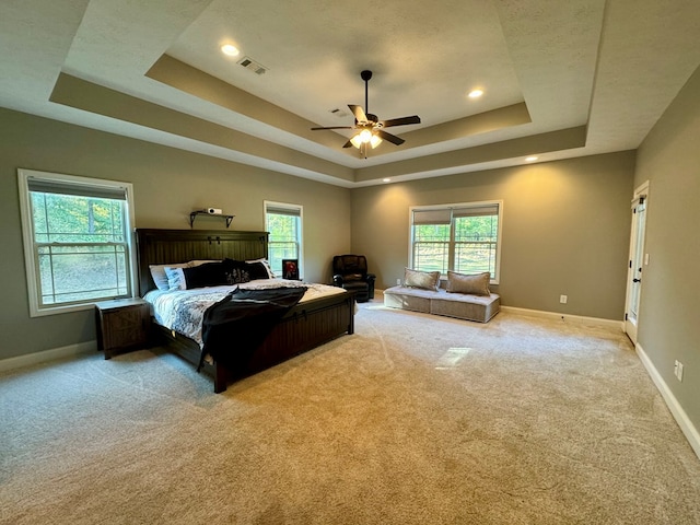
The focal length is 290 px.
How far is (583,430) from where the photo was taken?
2.15m

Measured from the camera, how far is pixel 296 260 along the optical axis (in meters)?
6.03

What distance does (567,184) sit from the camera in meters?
4.71

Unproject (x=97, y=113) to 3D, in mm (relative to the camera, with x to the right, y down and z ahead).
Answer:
(-2713, -1607, 3105)

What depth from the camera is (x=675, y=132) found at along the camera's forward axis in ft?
8.65

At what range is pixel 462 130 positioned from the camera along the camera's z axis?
4.53m

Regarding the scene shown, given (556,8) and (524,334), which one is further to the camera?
(524,334)

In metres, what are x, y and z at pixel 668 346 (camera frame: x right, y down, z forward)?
(2.85, 0.75, 2.58)

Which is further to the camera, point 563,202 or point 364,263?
point 364,263

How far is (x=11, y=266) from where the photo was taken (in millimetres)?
3119

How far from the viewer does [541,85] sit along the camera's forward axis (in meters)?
3.00

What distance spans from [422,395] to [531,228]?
3940 mm

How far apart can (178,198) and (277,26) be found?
283 centimetres

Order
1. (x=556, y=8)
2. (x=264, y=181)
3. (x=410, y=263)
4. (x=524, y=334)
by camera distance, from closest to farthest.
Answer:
(x=556, y=8)
(x=524, y=334)
(x=264, y=181)
(x=410, y=263)

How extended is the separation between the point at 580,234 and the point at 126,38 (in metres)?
6.14

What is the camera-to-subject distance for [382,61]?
310cm

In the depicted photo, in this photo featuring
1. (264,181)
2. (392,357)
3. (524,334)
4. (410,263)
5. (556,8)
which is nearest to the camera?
(556,8)

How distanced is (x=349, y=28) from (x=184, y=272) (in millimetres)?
3411

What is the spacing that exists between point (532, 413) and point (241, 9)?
4.09 m

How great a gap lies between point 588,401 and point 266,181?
544 centimetres

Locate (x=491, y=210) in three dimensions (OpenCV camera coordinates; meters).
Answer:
(2.68, -0.98, 5.45)

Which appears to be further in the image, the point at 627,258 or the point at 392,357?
the point at 627,258

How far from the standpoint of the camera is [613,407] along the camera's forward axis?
243cm
